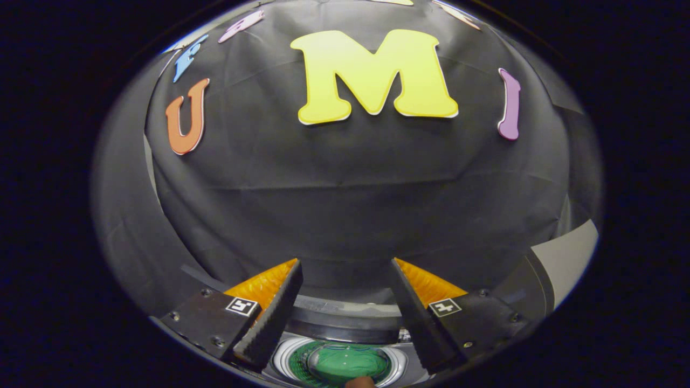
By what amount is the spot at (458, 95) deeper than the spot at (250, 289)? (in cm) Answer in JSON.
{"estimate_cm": 19.4}
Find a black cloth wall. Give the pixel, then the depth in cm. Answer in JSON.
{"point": [345, 188], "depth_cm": 41.1}
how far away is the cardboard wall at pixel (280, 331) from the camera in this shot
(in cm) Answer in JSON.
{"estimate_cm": null}
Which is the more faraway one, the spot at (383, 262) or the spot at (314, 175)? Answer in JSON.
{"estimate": "spot at (383, 262)"}
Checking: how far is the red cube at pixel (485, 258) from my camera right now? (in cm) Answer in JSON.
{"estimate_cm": null}
